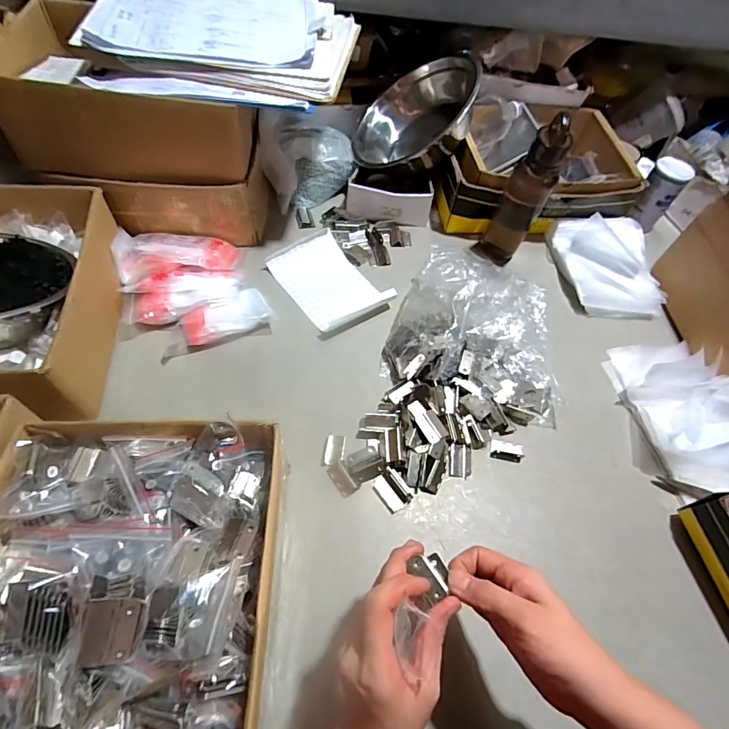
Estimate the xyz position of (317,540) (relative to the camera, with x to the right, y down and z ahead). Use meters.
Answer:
(-0.054, 0.202, 0.491)

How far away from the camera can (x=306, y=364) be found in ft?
1.99

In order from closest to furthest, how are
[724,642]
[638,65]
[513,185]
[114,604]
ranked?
1. [114,604]
2. [724,642]
3. [513,185]
4. [638,65]

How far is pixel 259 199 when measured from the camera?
0.71m

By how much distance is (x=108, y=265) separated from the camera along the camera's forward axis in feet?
1.91

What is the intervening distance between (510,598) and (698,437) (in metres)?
0.40

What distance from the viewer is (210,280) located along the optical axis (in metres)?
0.65

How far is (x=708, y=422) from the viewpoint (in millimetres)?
559

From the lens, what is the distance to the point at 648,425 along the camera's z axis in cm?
58.0

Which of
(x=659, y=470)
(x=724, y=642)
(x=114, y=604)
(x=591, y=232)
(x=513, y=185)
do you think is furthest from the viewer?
(x=591, y=232)

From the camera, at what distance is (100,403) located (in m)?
0.54

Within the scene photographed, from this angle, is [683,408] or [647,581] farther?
[683,408]

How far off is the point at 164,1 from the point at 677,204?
1009mm

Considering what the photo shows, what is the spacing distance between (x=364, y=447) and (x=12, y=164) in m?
0.62

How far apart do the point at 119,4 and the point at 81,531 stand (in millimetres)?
682

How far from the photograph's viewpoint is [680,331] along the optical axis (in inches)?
28.10

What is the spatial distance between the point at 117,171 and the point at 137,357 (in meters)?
0.27

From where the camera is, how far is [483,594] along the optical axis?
1.091 ft

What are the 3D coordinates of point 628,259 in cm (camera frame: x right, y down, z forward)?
(46.1, -18.3, 74.4)

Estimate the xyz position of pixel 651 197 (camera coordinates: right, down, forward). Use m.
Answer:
(0.547, -0.318, 0.811)

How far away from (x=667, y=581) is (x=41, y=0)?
1164mm

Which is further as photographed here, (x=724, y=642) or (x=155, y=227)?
(x=155, y=227)

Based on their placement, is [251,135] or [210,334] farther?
[251,135]
